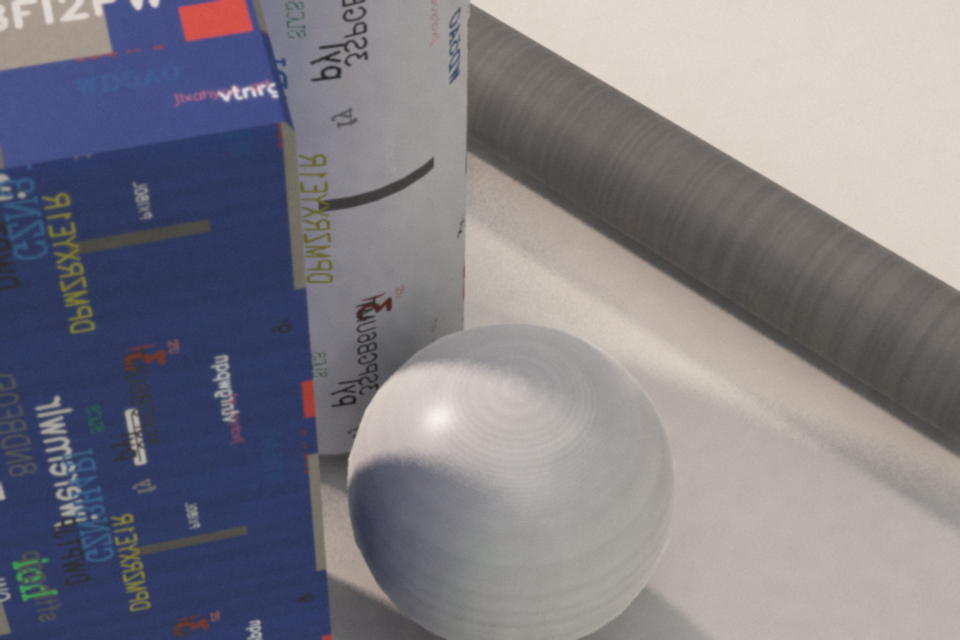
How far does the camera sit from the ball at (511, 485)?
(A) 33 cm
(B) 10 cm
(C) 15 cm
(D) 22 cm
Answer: A
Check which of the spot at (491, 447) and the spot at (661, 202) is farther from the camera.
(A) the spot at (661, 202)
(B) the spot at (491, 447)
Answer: A
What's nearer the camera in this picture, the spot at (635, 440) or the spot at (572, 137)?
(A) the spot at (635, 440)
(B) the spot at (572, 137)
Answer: A
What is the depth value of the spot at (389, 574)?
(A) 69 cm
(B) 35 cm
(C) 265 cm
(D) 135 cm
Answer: B
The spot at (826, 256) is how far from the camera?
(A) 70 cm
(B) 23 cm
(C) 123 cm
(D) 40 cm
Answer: D
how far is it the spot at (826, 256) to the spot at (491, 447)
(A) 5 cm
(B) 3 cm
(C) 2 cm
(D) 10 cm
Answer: D
